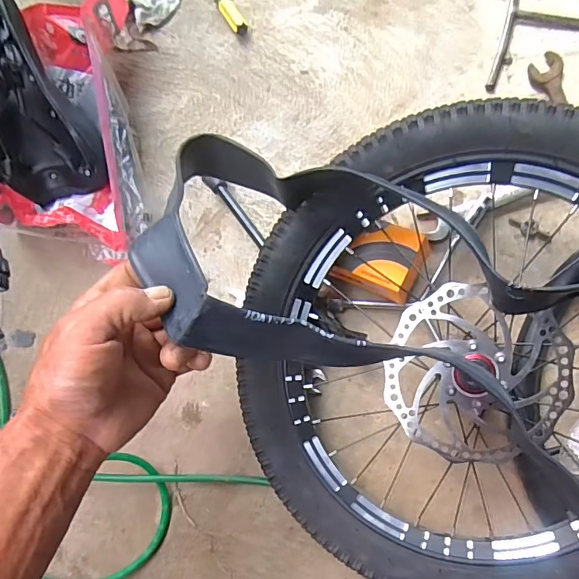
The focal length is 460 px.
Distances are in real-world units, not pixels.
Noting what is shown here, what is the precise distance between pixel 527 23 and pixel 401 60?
0.495ft

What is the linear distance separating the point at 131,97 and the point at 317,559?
1.986 ft

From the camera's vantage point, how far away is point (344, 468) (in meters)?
0.473

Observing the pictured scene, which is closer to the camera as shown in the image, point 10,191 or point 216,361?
point 216,361

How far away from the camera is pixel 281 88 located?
0.621m

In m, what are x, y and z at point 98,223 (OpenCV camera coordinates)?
(-0.223, -0.069, 0.596)

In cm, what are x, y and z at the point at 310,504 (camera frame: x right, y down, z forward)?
(2.0, 21.0, 41.3)

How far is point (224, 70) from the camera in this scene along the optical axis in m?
0.644

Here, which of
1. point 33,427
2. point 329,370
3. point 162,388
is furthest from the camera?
point 329,370

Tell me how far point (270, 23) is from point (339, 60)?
0.106 metres

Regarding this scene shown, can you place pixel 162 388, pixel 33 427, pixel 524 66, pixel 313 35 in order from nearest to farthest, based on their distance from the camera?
pixel 33 427 < pixel 162 388 < pixel 524 66 < pixel 313 35

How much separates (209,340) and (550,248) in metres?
0.409

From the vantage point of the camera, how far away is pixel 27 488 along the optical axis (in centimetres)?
26.8

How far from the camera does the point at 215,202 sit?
594 millimetres

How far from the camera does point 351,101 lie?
594 mm

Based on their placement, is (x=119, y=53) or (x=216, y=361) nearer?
(x=216, y=361)

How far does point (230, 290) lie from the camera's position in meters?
0.559

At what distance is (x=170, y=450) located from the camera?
0.512 m

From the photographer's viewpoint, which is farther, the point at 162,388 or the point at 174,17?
the point at 174,17

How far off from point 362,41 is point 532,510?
1.915 feet

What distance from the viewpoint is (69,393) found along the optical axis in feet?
0.905

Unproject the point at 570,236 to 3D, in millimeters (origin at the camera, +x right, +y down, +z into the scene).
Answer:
(319, -58, 501)

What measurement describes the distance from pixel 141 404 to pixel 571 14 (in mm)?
645
